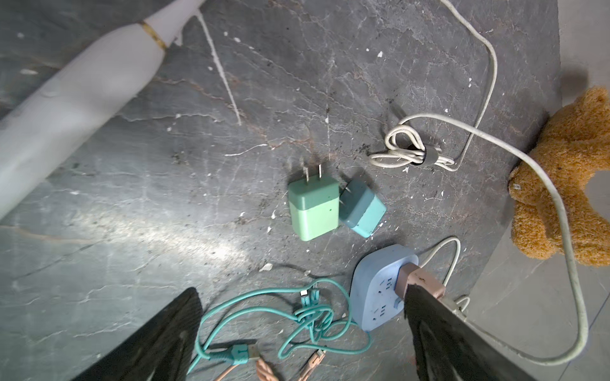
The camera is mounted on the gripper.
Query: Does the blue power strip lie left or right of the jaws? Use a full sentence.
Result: The side of the gripper that the blue power strip is on is the right.
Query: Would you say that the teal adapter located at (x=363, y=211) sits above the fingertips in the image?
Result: Yes.
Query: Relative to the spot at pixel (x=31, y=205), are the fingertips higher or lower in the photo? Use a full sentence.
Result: The fingertips are lower in the photo.
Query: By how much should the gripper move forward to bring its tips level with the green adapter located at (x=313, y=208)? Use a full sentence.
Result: In the gripper's forward direction, the gap from the tips to the green adapter located at (x=313, y=208) measures 8.7 centimetres.
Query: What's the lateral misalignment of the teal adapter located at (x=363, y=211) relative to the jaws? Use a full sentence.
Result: The lateral move that lines the hand up with the teal adapter located at (x=363, y=211) is 5.8 centimetres right.
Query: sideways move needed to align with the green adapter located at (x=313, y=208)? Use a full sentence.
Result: Laterally, the green adapter located at (x=313, y=208) lies away from the gripper tips by 0.8 centimetres right.
